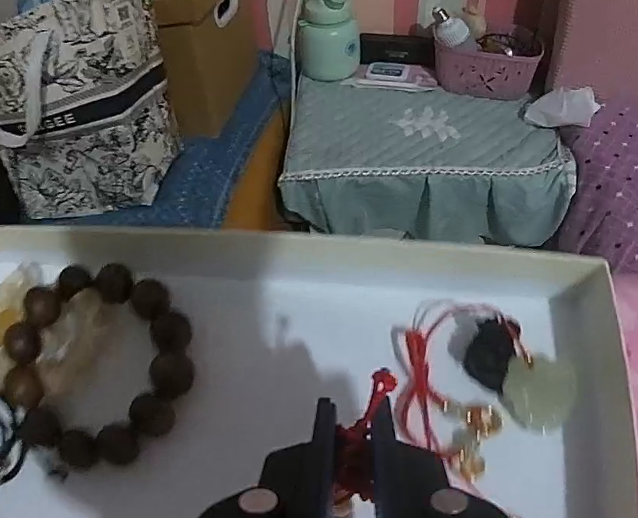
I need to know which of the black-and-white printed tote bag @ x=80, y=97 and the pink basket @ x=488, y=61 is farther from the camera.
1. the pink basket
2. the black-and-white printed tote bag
1.
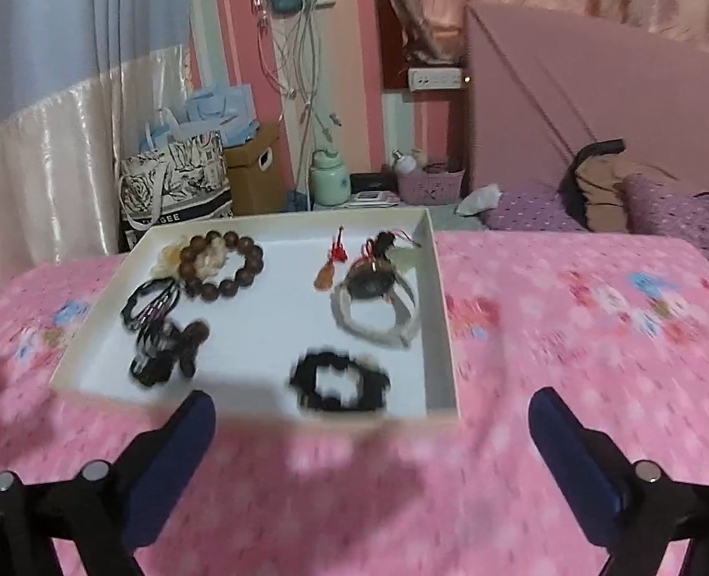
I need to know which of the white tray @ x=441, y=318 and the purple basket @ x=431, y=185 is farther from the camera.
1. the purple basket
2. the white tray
1.
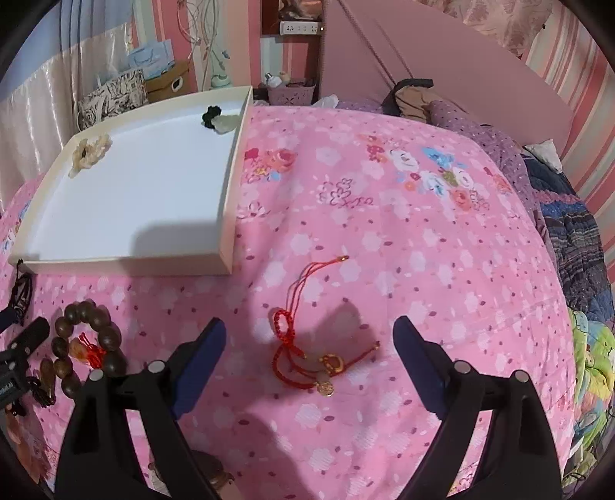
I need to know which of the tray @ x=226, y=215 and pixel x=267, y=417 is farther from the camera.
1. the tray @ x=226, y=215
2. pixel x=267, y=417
1.
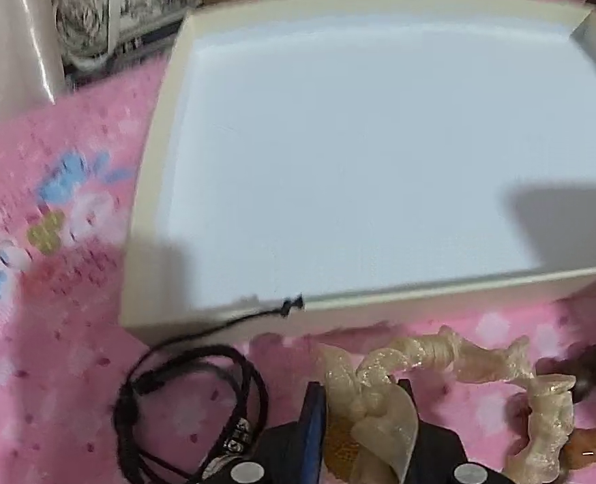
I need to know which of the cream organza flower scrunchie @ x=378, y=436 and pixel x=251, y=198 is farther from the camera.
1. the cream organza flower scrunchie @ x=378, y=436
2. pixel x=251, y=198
2.
